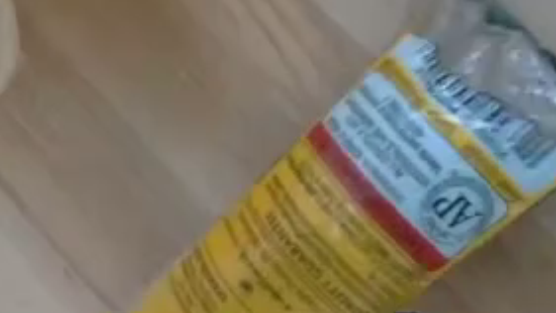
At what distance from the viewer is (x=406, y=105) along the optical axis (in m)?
0.100

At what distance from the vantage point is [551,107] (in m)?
0.097

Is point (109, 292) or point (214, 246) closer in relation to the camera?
point (214, 246)

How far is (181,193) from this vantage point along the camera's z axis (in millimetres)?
134

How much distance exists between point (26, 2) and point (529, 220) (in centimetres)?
11.2

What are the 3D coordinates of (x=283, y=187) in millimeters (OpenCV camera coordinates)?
(1, 5, 107)

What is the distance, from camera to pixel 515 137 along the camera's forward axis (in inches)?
3.81

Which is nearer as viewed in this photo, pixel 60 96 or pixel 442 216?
pixel 442 216

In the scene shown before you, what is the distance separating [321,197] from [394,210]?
1.2 centimetres

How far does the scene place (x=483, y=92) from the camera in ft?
0.322

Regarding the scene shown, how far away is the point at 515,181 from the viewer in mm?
97

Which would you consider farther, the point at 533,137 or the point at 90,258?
the point at 90,258

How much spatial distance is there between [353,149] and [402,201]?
0.036 feet

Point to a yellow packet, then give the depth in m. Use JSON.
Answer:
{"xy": [376, 234], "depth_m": 0.101}

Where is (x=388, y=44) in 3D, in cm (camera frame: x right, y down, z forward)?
(2.0, -2.0, 12.2)

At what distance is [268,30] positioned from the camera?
0.418 ft

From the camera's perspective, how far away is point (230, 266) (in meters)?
0.110
